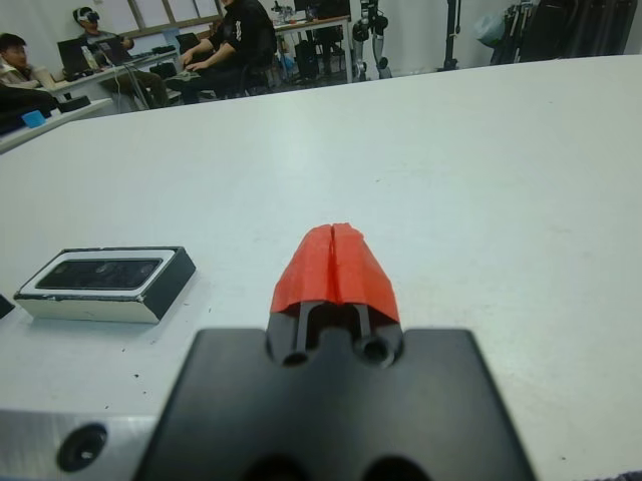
Q1. What's the camera's distance to the spot at pixel (515,393)?
A: 0.4 feet
B: 0.7 feet
A1. A

Q2. Let me know the depth of the spot at pixel (281,18).
A: 16.8 feet
B: 9.6 feet
A2. B

Q3. Out of the spot at pixel (577,309) and the spot at pixel (90,327), which is closer in?
A: the spot at pixel (577,309)
B: the spot at pixel (90,327)
A3. A

Q4. Taking depth into account, what's the distance between the spot at pixel (619,32) and the spot at pixel (281,18)?
A: 25.3 feet
B: 9.0 feet
C: 5.4 feet
D: 15.1 feet
A4. B

Q5. The spot at pixel (619,32) is how far from the camera?
A: 2.9 feet
B: 4.7 feet
A5. B

Q6. How far is the spot at pixel (580,27) from where the picture was taken?
A: 7.6 feet
B: 5.1 feet
A6. B

Q7. What's the range from the camera to the spot at pixel (548,27)?
A: 3.6 feet
B: 5.3 feet
A7. B

